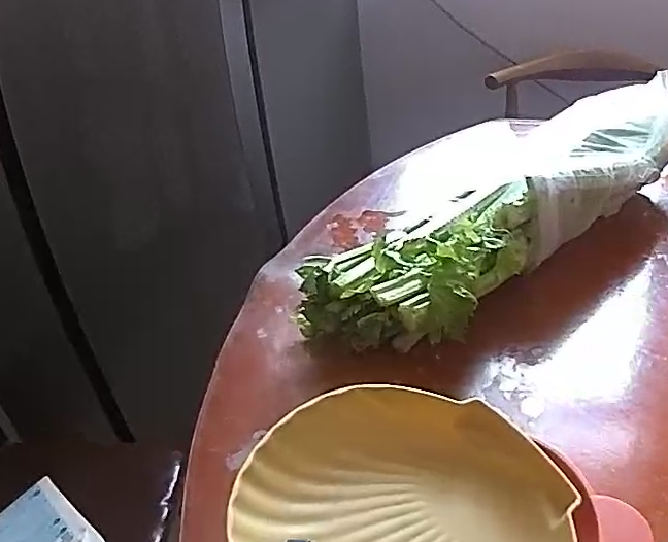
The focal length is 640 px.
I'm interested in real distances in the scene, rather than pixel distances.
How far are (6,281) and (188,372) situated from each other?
0.455m

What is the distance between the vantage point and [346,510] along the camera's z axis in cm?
26.6

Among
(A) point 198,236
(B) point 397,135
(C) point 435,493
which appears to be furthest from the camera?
(B) point 397,135

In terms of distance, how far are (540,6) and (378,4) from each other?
359mm

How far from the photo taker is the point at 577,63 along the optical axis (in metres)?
1.265

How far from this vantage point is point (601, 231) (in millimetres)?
505

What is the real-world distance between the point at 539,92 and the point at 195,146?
81.1cm

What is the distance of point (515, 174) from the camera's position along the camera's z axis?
42.6 centimetres

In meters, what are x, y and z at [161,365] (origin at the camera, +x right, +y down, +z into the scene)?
(-0.343, 0.170, 1.203)

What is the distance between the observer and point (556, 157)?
483mm

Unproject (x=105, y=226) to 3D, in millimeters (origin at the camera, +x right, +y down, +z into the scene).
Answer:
(-401, -89, 1056)

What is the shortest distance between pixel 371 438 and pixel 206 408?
135mm

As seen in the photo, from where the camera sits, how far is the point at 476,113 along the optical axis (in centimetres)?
143.3

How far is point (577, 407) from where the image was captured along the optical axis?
0.330 metres

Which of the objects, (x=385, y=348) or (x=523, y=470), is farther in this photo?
(x=385, y=348)

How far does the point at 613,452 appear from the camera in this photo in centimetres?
29.5

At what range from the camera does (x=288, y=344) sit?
16.81 inches

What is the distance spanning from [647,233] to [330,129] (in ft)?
2.778

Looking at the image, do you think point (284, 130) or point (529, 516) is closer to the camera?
point (529, 516)

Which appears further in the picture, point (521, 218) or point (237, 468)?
point (521, 218)

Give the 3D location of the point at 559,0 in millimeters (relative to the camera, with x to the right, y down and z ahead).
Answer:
(457, -624, 1263)

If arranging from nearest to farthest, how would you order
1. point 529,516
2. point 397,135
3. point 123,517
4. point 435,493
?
point 529,516, point 435,493, point 123,517, point 397,135

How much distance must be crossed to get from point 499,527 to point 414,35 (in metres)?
1.309
